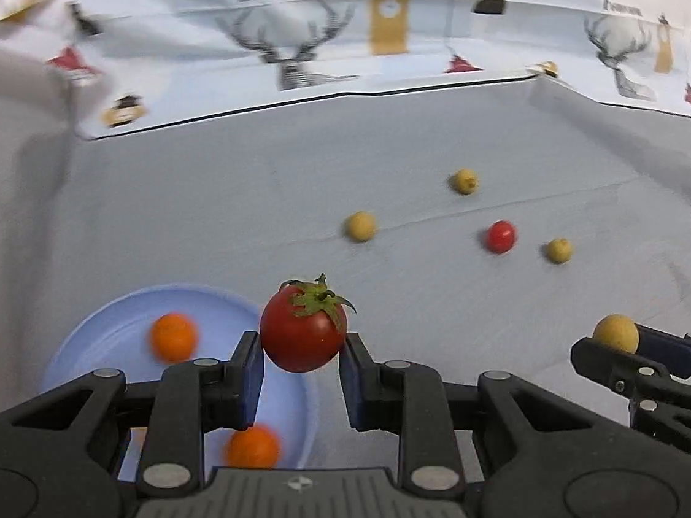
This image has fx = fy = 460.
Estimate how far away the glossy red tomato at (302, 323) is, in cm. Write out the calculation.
True size ~ 2.7 cm
Opposite edges: (276, 294), (333, 357)
Apparent size = sqrt((333 - 276)**2 + (357 - 294)**2) = 85 px
Depth = focal length * true size / apparent size = 460 * 2.7 / 85 = 14.6 cm
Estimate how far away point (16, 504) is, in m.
0.045
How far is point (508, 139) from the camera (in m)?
0.539
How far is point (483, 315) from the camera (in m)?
0.380
